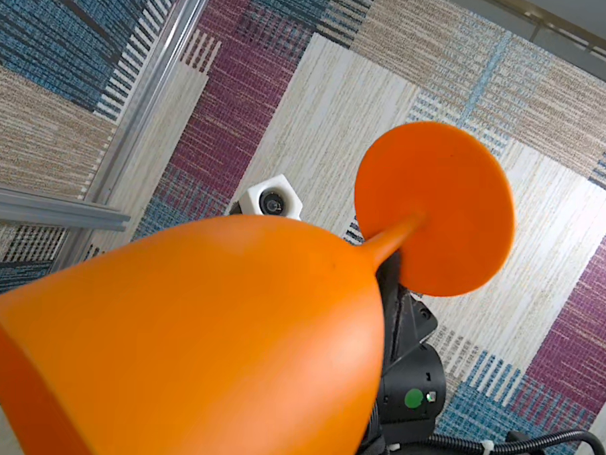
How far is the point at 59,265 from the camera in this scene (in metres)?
0.796

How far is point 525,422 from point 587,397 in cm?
10.6

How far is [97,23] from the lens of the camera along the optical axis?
61.8 cm

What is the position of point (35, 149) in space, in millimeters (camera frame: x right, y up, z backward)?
(-376, 101, -622)

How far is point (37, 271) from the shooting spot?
2.492 feet

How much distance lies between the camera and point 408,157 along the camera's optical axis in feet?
0.655

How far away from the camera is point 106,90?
70.6cm

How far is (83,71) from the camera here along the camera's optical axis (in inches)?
25.08

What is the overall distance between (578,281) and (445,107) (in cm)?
34.1

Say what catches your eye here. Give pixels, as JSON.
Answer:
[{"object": "glass", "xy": [207, 368]}]

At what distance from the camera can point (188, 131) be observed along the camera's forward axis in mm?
803

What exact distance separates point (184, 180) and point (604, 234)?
703mm

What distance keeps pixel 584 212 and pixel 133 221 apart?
0.762 metres

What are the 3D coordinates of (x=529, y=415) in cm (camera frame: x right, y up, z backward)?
(37.3, -29.4, -74.8)

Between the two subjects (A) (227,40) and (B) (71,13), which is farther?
(A) (227,40)

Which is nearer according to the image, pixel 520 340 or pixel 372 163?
pixel 372 163

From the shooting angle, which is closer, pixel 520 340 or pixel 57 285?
pixel 57 285

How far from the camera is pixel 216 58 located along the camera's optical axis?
0.802 m
